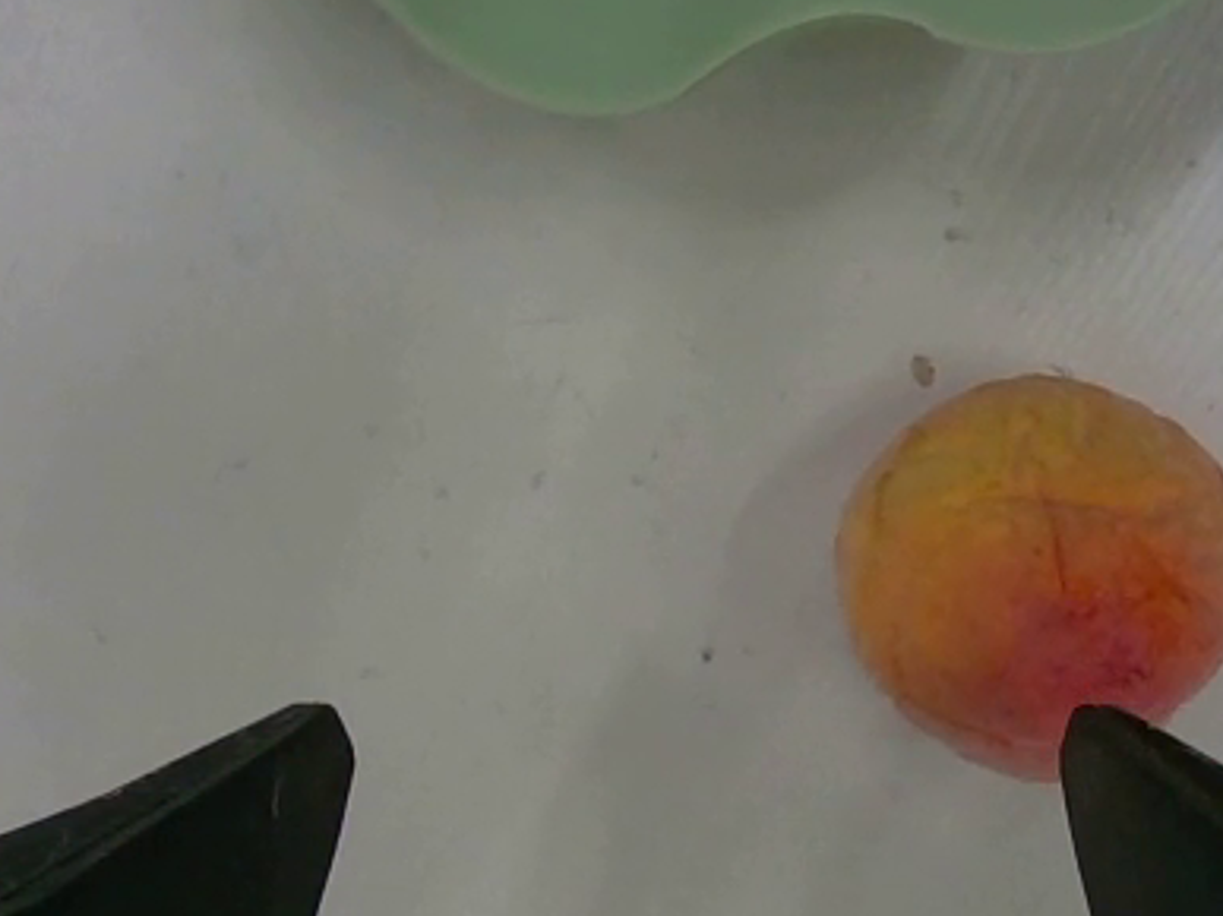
Q1. Where should a text box go to avoid covering the orange-red peach, right or left?
A: right B: left
A1. B

Q2. Would turning the camera to the right make the orange-red peach drift toward the edge of the frame?
A: no B: yes
A2. A

